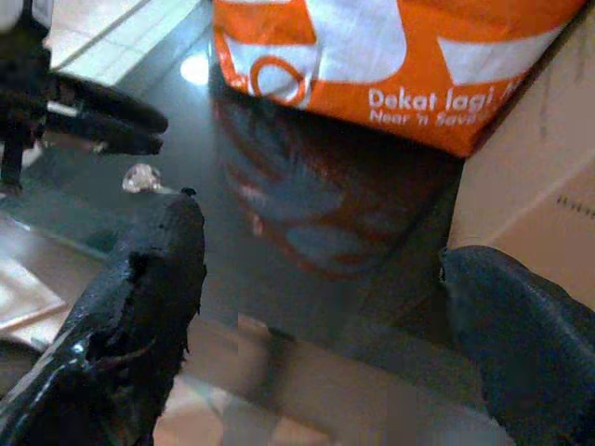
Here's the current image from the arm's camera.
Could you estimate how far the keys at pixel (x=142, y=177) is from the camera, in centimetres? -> approx. 34.6 cm
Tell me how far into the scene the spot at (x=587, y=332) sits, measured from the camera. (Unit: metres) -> approx. 0.063 m
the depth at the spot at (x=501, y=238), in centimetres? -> approx. 22.4 cm
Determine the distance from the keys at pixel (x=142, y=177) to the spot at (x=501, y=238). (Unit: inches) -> approx. 11.6 in
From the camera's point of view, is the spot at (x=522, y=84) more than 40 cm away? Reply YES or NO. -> NO
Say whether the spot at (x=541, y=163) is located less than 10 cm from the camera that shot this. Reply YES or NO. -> NO
